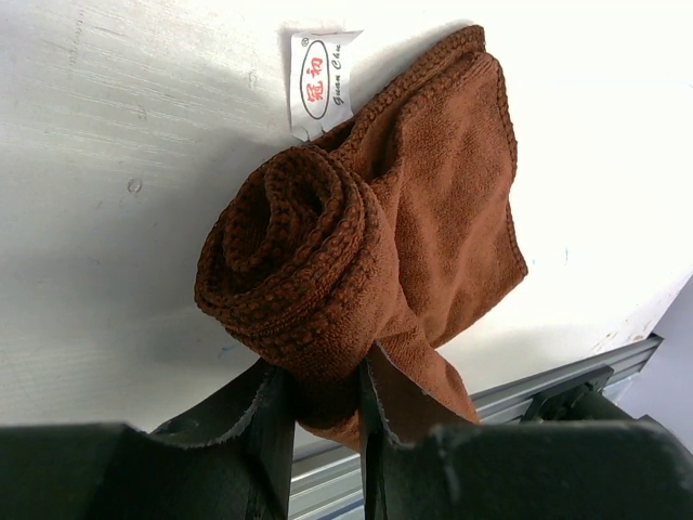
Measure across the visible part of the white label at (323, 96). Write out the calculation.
Physical size ~ 3.1 cm
Edges: (322, 133), (326, 34)
Size in pixels = sqrt((326 - 322)**2 + (133 - 34)**2) = 99 px
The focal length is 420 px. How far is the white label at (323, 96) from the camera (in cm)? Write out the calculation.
Depth = focal length * physical size / size in pixels = 420 * 3.1 / 99 = 13.2 cm
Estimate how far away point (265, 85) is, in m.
0.127
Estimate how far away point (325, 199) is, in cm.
11.4
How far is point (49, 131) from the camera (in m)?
0.103
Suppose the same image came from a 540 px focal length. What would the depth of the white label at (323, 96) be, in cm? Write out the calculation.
Depth = focal length * physical size / size in pixels = 540 * 3.1 / 99 = 16.9 cm
